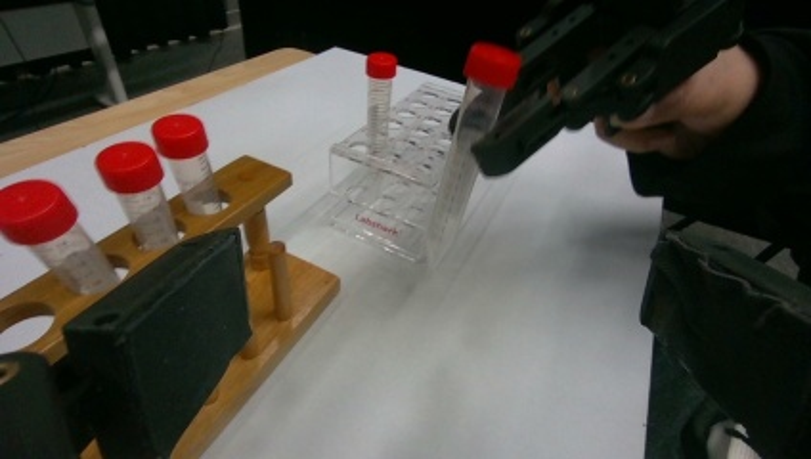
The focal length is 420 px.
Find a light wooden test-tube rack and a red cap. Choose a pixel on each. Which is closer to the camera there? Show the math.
Light wooden test-tube rack: at (280, 322), depth: about 24.5 cm
Red cap: at (37, 209), depth: about 12.9 cm
Depths: 12.9 < 24.5
Closer: red cap
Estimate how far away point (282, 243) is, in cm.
21.4
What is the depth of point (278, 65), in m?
0.63
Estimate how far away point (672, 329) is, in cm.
7.9
